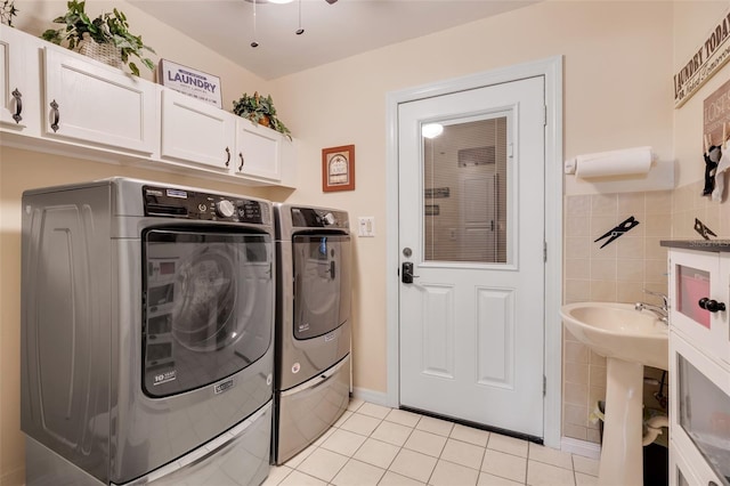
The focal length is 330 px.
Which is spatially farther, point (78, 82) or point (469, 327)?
point (469, 327)

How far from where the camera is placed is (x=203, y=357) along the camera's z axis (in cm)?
127

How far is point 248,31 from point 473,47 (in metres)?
1.44

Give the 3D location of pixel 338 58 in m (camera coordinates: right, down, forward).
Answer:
(-0.20, -1.37, 2.45)

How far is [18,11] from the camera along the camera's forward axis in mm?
1455

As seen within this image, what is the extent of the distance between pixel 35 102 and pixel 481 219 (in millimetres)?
2197

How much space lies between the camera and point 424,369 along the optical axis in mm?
2199

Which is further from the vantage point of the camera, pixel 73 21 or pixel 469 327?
pixel 469 327

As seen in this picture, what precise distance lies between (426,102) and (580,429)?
2.12 m

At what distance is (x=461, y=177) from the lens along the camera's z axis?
2090mm

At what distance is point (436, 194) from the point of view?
85.3 inches

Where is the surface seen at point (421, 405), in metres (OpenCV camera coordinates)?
(0.38, 1.09, 2.22)

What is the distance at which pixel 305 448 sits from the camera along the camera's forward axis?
1851 millimetres

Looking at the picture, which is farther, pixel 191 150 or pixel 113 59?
pixel 191 150

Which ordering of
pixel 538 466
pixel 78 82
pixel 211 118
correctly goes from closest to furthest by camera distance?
pixel 78 82 → pixel 538 466 → pixel 211 118

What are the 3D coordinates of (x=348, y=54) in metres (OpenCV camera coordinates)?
(-0.12, -1.37, 2.39)

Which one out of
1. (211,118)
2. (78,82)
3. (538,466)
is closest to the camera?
(78,82)

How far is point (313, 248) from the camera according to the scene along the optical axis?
1.89 meters

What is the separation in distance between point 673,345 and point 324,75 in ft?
8.34

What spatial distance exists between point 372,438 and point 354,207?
1.51m

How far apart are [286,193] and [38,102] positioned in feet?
5.16

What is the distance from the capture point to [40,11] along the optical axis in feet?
5.02

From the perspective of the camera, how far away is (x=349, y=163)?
2412 mm
